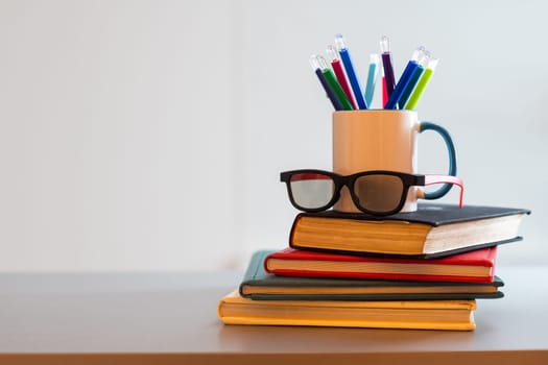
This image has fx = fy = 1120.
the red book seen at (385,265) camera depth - 101 centimeters.
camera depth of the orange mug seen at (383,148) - 108 centimeters.
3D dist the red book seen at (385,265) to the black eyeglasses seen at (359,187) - 9 centimeters.
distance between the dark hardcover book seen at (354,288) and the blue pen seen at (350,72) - 22 centimeters.
